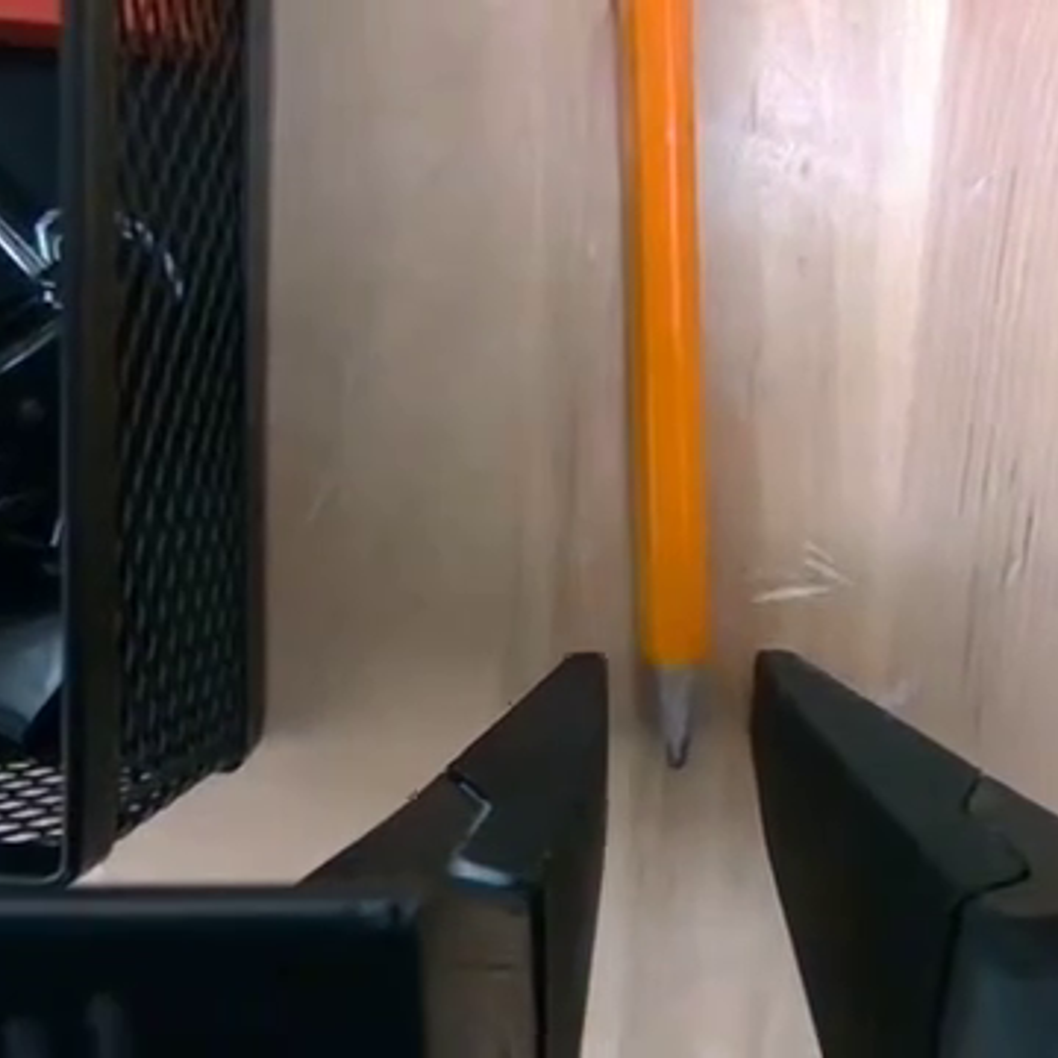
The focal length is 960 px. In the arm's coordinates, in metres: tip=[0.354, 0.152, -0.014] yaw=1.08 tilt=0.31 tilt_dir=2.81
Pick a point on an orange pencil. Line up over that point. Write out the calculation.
Orange pencil: pixel (668, 333)
Going straight down, the gripper lands at: (699, 703)
Offset right in the image: about -0.004 m
Offset up in the image: about 0.041 m
Image right, in the arm's axes = (cos(yaw), sin(yaw)) = (cos(1.08), sin(1.08)) = (0.471, 0.882)
Image up, in the arm's axes = (-sin(yaw), cos(yaw)) = (-0.882, 0.471)
Move = offset right * image right + offset up * image up = -0.004 * (0.471, 0.882) + 0.041 * (-0.882, 0.471) = (-0.038, 0.016) m
New position = tip + move = (0.354, 0.152) + (-0.038, 0.016) = (0.316, 0.168) m
Distance to move = sqrt((-0.038)^2 + 0.016^2) = 0.041 m
Lined up before the move (within 0.02 m)? 0.041 >= 0.02, so no
